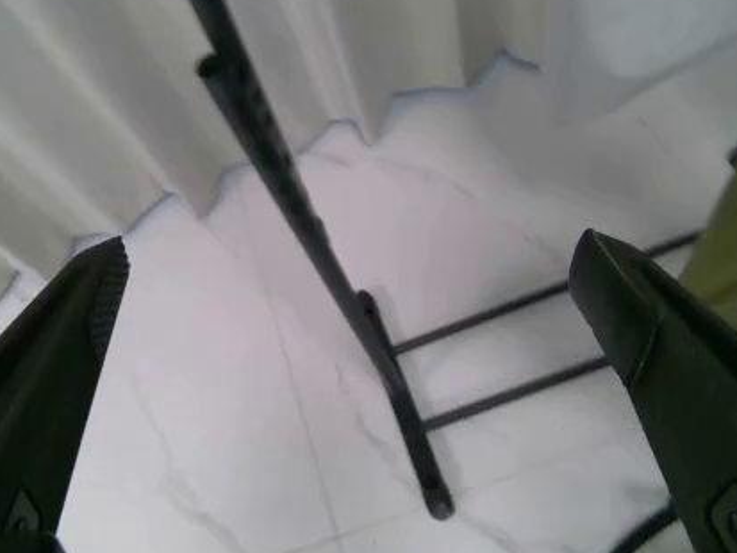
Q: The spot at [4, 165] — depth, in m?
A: Depth: 1.100 m.
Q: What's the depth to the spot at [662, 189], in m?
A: Depth: 1.132 m.
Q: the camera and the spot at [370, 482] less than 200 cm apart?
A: Yes
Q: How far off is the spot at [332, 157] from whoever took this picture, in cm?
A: Roughly 133.0 cm.
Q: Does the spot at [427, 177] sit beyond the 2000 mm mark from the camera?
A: No
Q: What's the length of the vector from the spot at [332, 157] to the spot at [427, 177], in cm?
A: I get 22.9 cm.
